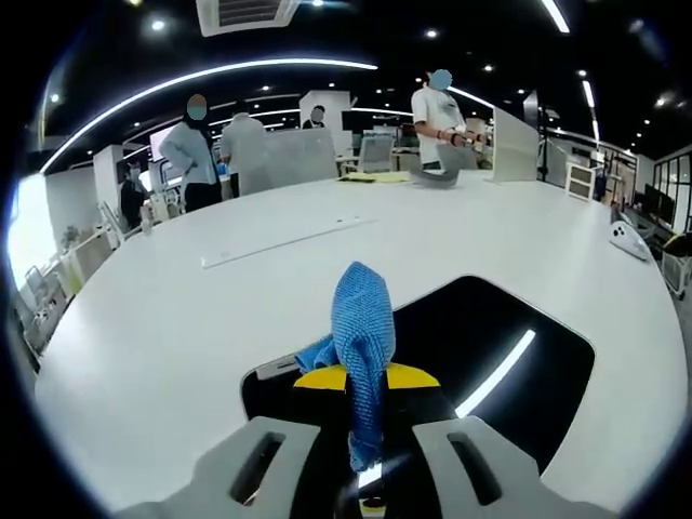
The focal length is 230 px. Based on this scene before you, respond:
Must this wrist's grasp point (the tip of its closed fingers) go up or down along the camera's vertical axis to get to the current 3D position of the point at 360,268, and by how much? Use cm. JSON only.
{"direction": "up", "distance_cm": 4.7}

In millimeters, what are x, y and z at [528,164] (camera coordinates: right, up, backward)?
(1045, 614, -1020)

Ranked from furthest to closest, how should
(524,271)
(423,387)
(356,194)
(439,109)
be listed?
(439,109) > (356,194) > (524,271) > (423,387)

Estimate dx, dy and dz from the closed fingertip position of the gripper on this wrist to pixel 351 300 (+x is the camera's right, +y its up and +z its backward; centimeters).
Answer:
(-0.1, 3.0, -0.8)

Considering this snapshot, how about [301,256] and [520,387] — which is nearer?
[520,387]

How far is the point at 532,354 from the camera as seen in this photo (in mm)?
119

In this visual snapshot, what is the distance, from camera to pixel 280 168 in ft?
2.973

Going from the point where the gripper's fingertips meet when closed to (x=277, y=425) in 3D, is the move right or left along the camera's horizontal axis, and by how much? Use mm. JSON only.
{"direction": "left", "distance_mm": 23}

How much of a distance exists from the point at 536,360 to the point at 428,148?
159.5cm

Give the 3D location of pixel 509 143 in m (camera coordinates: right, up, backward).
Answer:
(0.757, 0.607, -0.838)

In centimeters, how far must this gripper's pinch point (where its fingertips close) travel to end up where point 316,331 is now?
5.4

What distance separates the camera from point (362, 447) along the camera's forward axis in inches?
3.00

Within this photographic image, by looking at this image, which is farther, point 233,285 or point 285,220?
point 285,220

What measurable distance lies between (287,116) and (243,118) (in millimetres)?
4907

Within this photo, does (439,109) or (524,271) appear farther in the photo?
(439,109)

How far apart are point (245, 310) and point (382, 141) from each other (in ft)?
8.816

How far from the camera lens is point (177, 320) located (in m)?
0.177

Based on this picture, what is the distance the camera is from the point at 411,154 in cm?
416.0

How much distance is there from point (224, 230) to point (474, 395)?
0.491 m

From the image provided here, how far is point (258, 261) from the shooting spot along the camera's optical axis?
28.2 cm

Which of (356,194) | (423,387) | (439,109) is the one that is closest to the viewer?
(423,387)

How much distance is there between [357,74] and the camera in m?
4.063

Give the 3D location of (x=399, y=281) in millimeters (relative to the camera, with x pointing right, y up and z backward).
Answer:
(40, -17, -223)

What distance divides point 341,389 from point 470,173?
50.90 inches

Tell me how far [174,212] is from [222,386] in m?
4.911

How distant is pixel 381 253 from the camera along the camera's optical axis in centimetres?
28.1

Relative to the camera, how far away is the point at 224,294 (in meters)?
0.217
